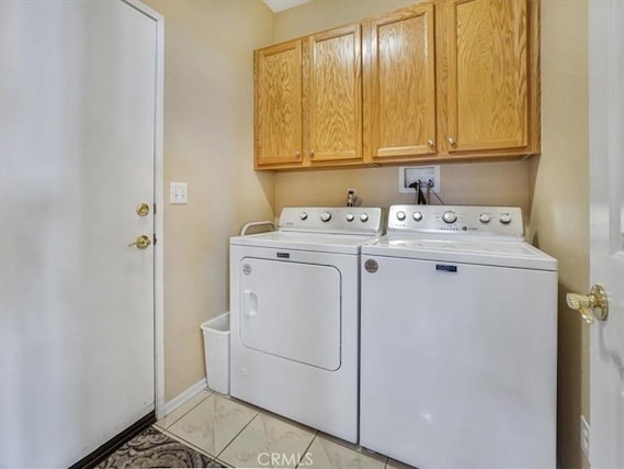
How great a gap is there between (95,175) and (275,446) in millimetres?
1485

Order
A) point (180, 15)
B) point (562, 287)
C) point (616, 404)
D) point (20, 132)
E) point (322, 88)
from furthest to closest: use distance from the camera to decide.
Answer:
point (322, 88) → point (180, 15) → point (562, 287) → point (20, 132) → point (616, 404)

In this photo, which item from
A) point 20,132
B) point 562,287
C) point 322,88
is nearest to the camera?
point 20,132

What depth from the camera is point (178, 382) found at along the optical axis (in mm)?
1708

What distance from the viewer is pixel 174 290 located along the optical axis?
167 centimetres

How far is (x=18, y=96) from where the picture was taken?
1.04 m

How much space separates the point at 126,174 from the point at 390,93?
4.90ft

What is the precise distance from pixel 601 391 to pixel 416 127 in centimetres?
145

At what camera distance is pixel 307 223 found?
7.03 feet

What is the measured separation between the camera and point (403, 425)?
4.39ft

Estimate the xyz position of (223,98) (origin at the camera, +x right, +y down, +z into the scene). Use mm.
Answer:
(-581, -882, 1957)

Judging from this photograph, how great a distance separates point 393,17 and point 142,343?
89.1 inches

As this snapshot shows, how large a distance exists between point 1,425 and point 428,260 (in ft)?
5.53

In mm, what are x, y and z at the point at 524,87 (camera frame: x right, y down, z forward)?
(1022, -709, 1525)

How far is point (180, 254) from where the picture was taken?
169cm

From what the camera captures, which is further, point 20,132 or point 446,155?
point 446,155

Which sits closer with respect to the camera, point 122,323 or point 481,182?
point 122,323

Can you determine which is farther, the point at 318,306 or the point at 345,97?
the point at 345,97

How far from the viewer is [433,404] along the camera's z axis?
4.19 ft

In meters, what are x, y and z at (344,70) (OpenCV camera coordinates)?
(0.20, -1.02, 1.93)

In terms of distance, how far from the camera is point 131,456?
4.41 ft

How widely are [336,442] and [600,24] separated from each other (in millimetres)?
1711

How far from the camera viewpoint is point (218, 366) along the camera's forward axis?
70.8 inches
